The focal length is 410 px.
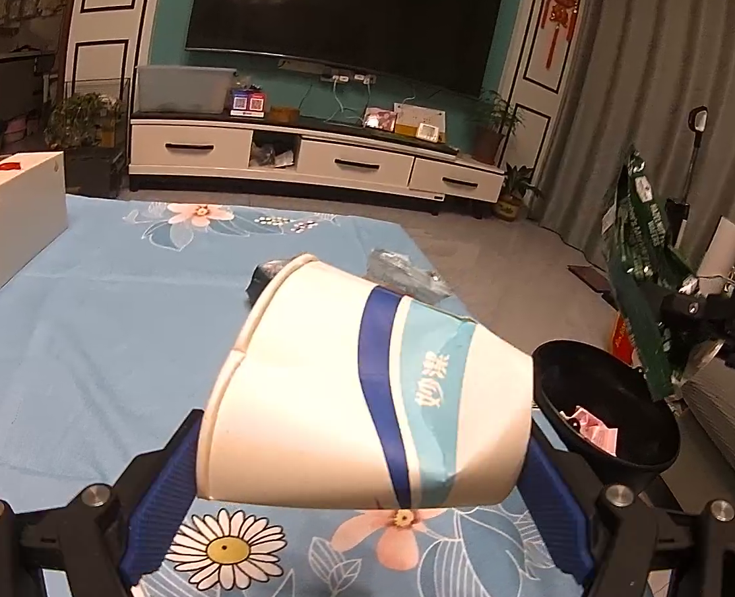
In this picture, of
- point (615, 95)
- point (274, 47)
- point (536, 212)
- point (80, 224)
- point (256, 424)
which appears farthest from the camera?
point (536, 212)

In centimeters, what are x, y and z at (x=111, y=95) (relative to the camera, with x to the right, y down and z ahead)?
(-132.7, -107.5, 161.9)

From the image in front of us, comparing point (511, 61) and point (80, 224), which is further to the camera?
point (511, 61)

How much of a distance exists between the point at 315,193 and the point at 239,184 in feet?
1.28

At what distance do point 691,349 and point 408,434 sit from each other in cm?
16.2

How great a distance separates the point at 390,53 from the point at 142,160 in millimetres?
1391

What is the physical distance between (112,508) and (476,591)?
236mm

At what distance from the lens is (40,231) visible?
0.40 meters

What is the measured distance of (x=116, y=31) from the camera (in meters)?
1.45

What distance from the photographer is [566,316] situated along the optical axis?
1550 mm

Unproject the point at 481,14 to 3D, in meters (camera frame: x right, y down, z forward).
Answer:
(0.674, -1.643, 1.865)

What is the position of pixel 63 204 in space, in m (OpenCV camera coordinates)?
(-0.431, -0.137, 0.449)

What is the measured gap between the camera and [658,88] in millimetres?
1652

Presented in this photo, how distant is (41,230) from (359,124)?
76.77 inches

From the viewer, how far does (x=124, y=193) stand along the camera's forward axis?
1.64 m

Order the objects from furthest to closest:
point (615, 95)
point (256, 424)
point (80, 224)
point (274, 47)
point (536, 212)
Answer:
point (536, 212) > point (615, 95) > point (274, 47) > point (80, 224) > point (256, 424)

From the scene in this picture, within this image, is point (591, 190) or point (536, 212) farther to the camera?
point (536, 212)

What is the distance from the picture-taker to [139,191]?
1681 millimetres

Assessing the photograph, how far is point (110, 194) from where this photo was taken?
1.49 m

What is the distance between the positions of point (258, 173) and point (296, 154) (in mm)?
212

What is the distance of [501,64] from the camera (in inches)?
83.38

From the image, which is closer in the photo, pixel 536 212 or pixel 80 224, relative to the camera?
pixel 80 224

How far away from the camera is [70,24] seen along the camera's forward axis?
4.327 ft
